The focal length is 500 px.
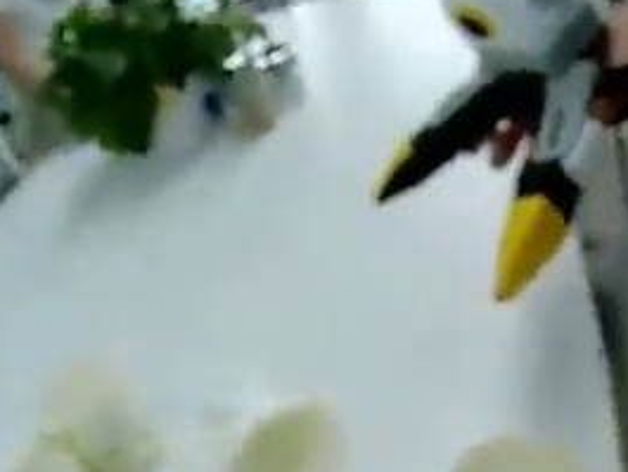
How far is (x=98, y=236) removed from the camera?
71.1 cm

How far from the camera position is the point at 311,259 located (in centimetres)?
48.8

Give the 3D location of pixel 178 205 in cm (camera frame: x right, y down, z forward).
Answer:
(-18.9, -4.7, 68.9)

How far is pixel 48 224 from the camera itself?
0.847 metres

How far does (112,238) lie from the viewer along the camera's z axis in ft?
2.246

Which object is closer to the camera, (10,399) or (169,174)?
(10,399)

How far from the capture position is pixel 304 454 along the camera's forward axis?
0.318 metres

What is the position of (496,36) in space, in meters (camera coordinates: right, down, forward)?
(0.092, -0.111, 0.247)

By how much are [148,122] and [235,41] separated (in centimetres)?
17.6

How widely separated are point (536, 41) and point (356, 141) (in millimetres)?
446

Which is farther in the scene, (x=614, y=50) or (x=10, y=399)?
(x=10, y=399)

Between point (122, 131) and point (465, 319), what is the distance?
59.6cm

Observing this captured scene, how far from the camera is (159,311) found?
0.504 metres

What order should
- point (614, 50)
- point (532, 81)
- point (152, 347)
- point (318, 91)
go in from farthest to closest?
point (318, 91), point (152, 347), point (532, 81), point (614, 50)

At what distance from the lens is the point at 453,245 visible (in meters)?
0.441

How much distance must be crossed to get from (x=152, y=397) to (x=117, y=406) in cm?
9.0

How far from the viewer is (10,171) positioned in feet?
7.126

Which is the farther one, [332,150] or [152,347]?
[332,150]

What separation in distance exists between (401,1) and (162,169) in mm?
1003

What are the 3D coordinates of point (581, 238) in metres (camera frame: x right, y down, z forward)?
(0.231, -0.004, 0.397)

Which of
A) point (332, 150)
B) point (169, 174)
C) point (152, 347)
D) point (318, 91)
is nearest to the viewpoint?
point (152, 347)

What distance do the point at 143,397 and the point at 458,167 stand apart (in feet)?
1.322

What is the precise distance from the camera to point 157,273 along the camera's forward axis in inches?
22.15
